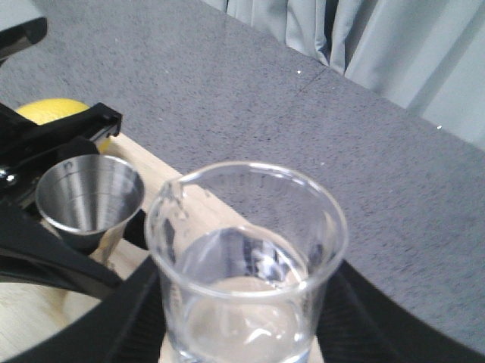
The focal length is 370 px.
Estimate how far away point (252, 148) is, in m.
0.435
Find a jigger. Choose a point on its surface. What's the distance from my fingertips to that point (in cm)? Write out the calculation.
Where the fingertips would meet: pixel (247, 274), depth: about 11.7 cm
Jigger: pixel (89, 194), depth: about 18.8 cm
Ahead = object depth - fingertip depth = 18.8 - 11.7 = 7.1 cm
Right of the fingertips: about -7.9 cm
Down from the fingertips: about -2.1 cm
Total distance = sqrt(ahead^2 + right^2 + down^2) = sqrt(7.1^2 + (-7.9)^2 + (-2.1)^2) = 10.8 cm
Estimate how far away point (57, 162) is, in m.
0.213
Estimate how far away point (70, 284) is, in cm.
19.2
